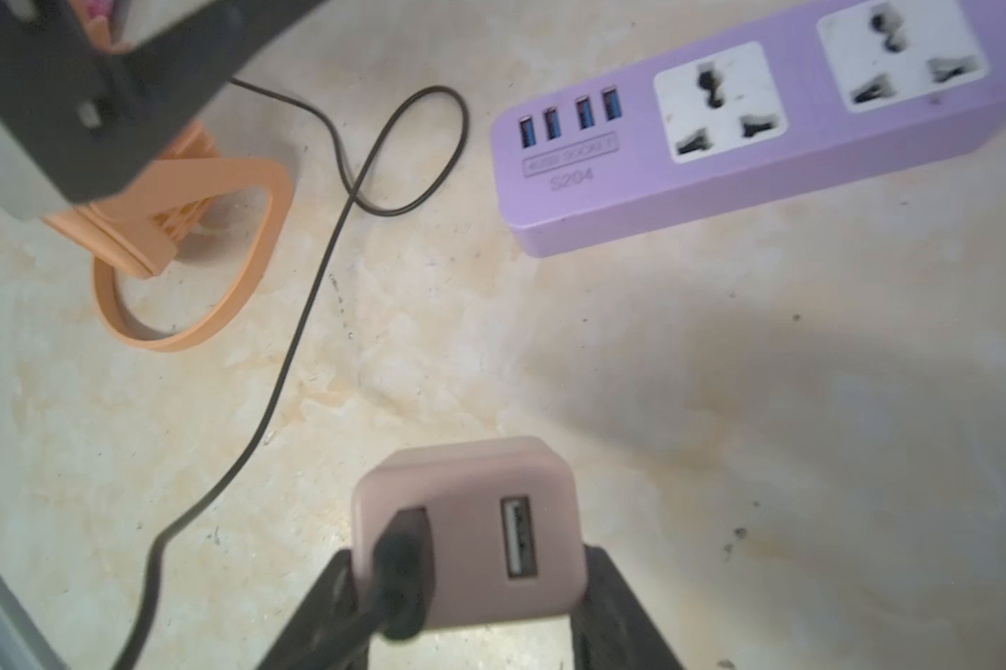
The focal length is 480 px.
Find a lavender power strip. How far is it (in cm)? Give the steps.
Position in the image: (766, 102)
Opposite edges: (741, 26), (801, 193)
Span in the image = sqrt((801 - 741)^2 + (193 - 26)^2) = 177 px
Actual span: about 5.3 cm
Depth = focal length * actual span / span in the image = 480 * 5.3 / 177 = 14.4 cm
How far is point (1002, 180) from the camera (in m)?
0.143
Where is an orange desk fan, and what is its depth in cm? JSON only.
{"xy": [130, 234], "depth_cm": 20.4}
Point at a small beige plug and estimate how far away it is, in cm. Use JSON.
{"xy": [469, 530], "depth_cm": 8.4}
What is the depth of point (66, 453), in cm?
26.8
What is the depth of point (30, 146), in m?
0.080
